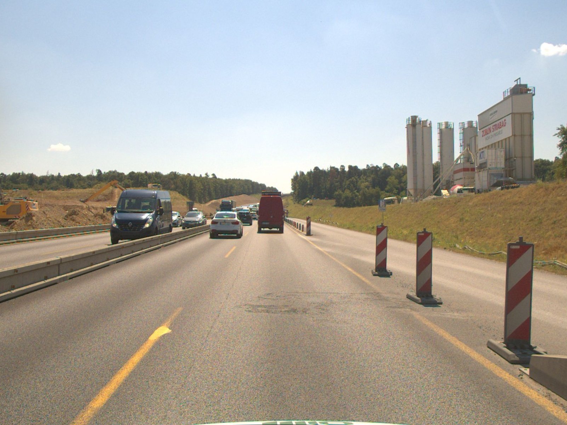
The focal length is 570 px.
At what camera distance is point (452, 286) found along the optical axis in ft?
40.7

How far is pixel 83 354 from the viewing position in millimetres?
6126

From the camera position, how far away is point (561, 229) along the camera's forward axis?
24813mm

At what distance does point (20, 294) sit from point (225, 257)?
9662 mm

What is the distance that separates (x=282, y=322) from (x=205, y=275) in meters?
6.30

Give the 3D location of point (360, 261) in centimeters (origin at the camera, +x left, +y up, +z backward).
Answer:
(-248, -150, -1840)

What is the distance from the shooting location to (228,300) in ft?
32.6

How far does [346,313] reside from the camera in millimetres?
8788

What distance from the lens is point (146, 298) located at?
396 inches

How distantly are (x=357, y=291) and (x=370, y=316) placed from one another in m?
2.78

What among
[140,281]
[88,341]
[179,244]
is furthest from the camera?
[179,244]

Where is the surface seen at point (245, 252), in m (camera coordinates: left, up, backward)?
(1.47, -1.45, -21.82)

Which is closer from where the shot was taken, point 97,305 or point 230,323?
point 230,323

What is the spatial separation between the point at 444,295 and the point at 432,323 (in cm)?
302

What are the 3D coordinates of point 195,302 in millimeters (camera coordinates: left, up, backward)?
(1497, -1462, -9679)

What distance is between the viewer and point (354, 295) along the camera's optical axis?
10.8 meters

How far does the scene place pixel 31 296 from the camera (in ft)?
33.0

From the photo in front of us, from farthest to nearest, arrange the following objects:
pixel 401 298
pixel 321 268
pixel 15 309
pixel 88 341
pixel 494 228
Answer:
pixel 494 228 → pixel 321 268 → pixel 401 298 → pixel 15 309 → pixel 88 341

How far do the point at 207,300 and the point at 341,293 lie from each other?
2696 millimetres

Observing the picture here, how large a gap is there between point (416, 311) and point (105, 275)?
767cm

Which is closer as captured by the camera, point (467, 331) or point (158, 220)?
point (467, 331)

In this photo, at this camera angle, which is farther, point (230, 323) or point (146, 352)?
point (230, 323)

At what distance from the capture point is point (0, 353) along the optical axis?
5995mm
